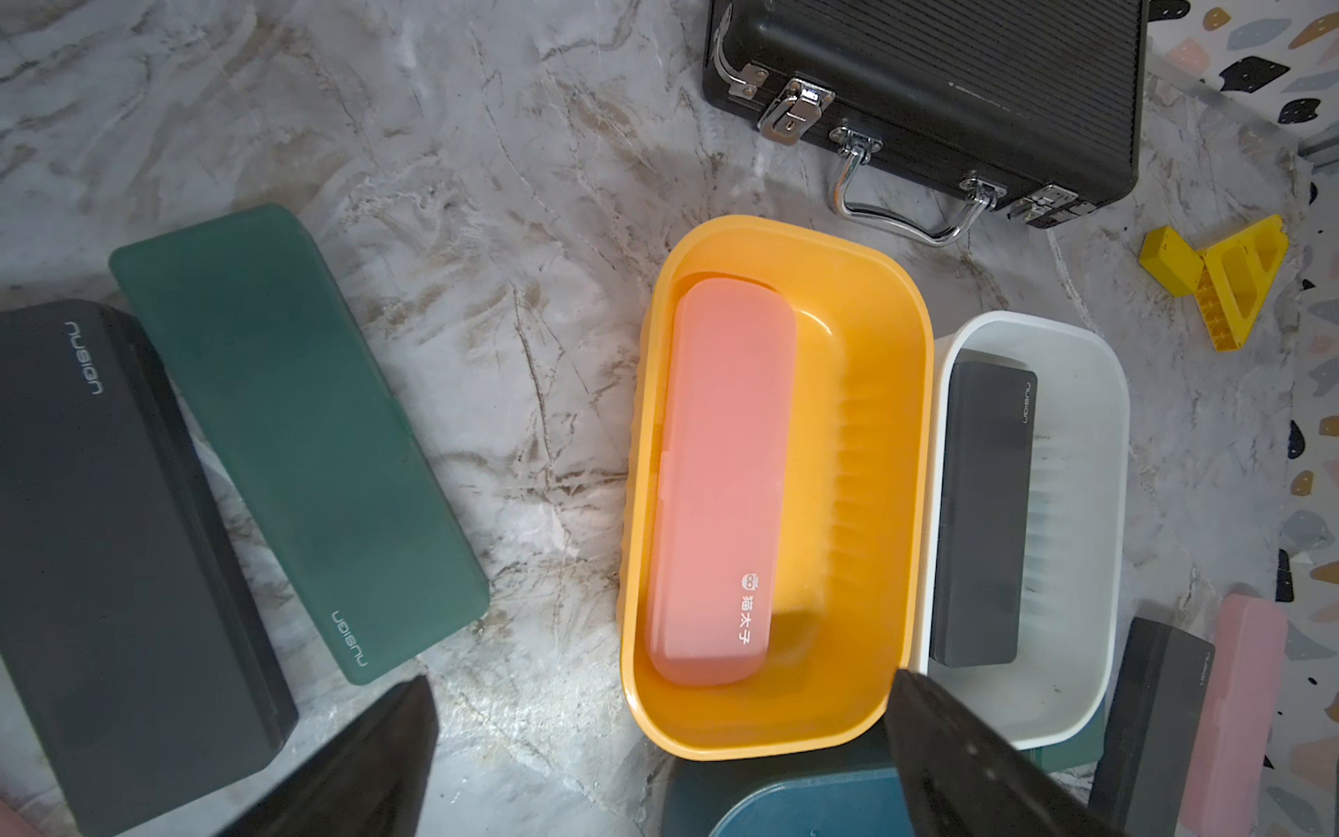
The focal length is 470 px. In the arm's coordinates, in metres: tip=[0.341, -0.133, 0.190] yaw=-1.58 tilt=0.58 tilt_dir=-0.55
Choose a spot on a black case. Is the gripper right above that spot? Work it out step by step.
Black case: pixel (137, 652)
Where the gripper would land: (560, 538)
Gap right in the picture ≈ -0.171 m
Gap up in the picture ≈ -0.028 m
Picture right, in the arm's axes = (cos(yaw), sin(yaw)) = (cos(-1.58), sin(-1.58)) = (-0.009, -1.000)
Picture up, in the arm's axes = (-sin(yaw), cos(yaw)) = (1.000, -0.009)
Move = gap right × picture right + gap up × picture up = -0.171 × (-0.009, -1.000) + (-0.028) × (1.000, -0.009) = (-0.026, 0.171) m
New position = tip + move = (0.341, -0.133) + (-0.026, 0.171) = (0.315, 0.038) m
Length of the move = √((-0.026)² + 0.171²) = 0.173 m
Lined up (within 0.02 m)? 0.173 ≥ 0.02, so no
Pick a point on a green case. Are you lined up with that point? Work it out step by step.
Green case: pixel (230, 289)
Where the gripper would land: (560, 538)
Gap right in the picture ≈ -0.140 m
Gap up in the picture ≈ 0.113 m
Picture right, in the arm's axes = (cos(yaw), sin(yaw)) = (cos(-1.58), sin(-1.58)) = (-0.009, -1.000)
Picture up, in the arm's axes = (-sin(yaw), cos(yaw)) = (1.000, -0.009)
Move = gap right × picture right + gap up × picture up = -0.140 × (-0.009, -1.000) + 0.113 × (1.000, -0.009) = (0.114, 0.139) m
New position = tip + move = (0.341, -0.133) + (0.114, 0.139) = (0.455, 0.006) m
Length of the move = √(0.114² + 0.139²) = 0.180 m
Lined up (within 0.02 m)? 0.180 ≥ 0.02, so no
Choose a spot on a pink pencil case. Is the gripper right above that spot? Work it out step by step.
Pink pencil case: pixel (732, 350)
Where the gripper would land: (560, 538)
Gap right in the picture ≈ 0.094 m
Gap up in the picture ≈ 0.100 m
Picture right, in the arm's axes = (cos(yaw), sin(yaw)) = (cos(-1.58), sin(-1.58)) = (-0.009, -1.000)
Picture up, in the arm's axes = (-sin(yaw), cos(yaw)) = (1.000, -0.009)
Move = gap right × picture right + gap up × picture up = 0.094 × (-0.009, -1.000) + 0.100 × (1.000, -0.009) = (0.099, -0.095) m
New position = tip + move = (0.341, -0.133) + (0.099, -0.095) = (0.440, -0.228) m
Length of the move = √(0.099² + (-0.095)²) = 0.137 m
Lined up (within 0.02 m)? 0.137 ≥ 0.02, so no
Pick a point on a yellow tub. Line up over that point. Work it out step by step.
Yellow tub: pixel (848, 565)
Where the gripper would land: (560, 538)
Gap right in the picture ≈ 0.176 m
Gap up in the picture ≈ -0.022 m
Picture right, in the arm's axes = (cos(yaw), sin(yaw)) = (cos(-1.58), sin(-1.58)) = (-0.009, -1.000)
Picture up, in the arm's axes = (-sin(yaw), cos(yaw)) = (1.000, -0.009)
Move = gap right × picture right + gap up × picture up = 0.176 × (-0.009, -1.000) + (-0.022) × (1.000, -0.009) = (-0.024, -0.176) m
New position = tip + move = (0.341, -0.133) + (-0.024, -0.176) = (0.317, -0.309) m
Length of the move = √((-0.024)² + (-0.176)²) = 0.178 m
Lined up already (within 0.02 m)? 0.178 ≥ 0.02, so no
